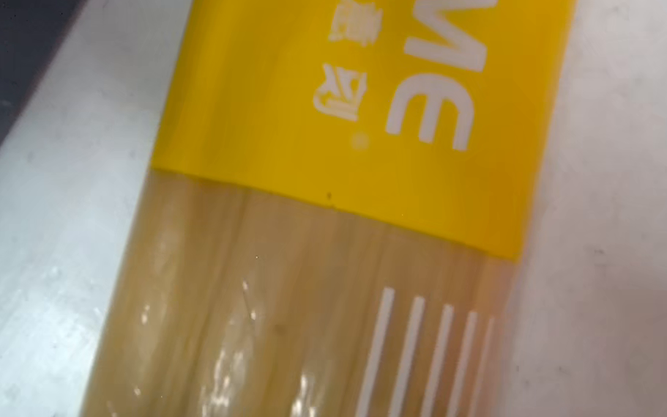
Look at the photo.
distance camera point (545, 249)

The camera is 12.0 cm from point (545, 249).

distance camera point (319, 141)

The camera is 9.2 cm from point (319, 141).

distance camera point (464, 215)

The camera is 9.5 cm from point (464, 215).

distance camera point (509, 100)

The camera is 9.8 cm from point (509, 100).

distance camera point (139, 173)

The camera is 11.9 cm from point (139, 173).

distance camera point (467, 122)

The camera is 9.5 cm from point (467, 122).

